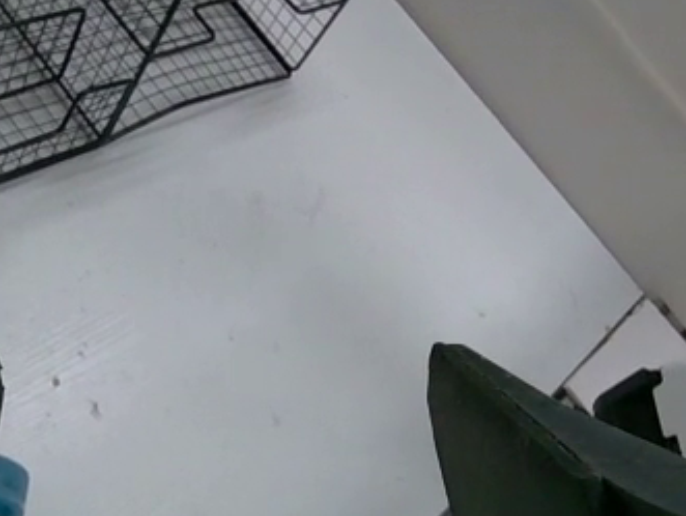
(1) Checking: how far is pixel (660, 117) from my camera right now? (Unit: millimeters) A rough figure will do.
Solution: Around 774 mm
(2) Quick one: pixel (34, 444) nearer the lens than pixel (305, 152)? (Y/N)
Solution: Y
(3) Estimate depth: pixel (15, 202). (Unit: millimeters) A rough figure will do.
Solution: Around 489 mm
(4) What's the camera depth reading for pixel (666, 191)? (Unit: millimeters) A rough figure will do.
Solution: Around 796 mm
